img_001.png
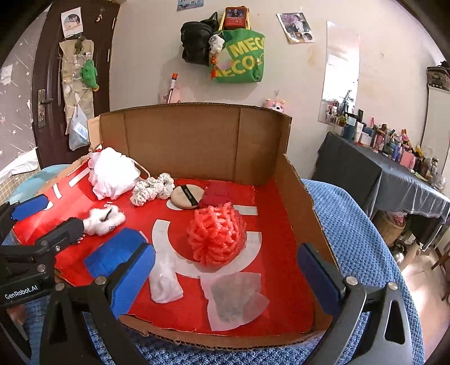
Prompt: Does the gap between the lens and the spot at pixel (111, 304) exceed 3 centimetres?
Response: yes

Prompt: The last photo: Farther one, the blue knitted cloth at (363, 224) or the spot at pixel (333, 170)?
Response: the spot at pixel (333, 170)

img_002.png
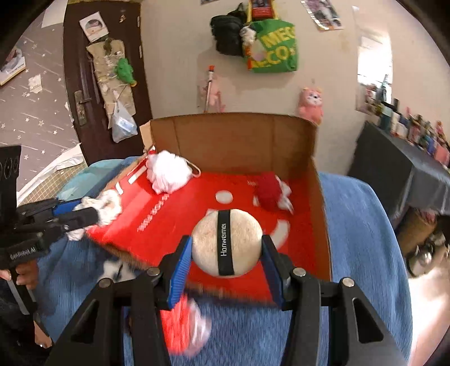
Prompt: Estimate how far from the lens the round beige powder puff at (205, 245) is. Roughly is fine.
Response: 11 centimetres

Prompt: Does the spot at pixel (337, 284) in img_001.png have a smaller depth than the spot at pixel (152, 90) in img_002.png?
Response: yes

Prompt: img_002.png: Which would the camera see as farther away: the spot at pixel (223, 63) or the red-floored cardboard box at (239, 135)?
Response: the spot at pixel (223, 63)

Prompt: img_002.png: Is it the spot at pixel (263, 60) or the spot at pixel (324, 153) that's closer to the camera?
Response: the spot at pixel (263, 60)

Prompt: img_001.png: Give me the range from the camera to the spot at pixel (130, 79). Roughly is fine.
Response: 100 centimetres

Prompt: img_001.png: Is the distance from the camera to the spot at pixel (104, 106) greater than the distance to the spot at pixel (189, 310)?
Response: yes

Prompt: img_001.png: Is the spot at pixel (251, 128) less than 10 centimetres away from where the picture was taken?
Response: no

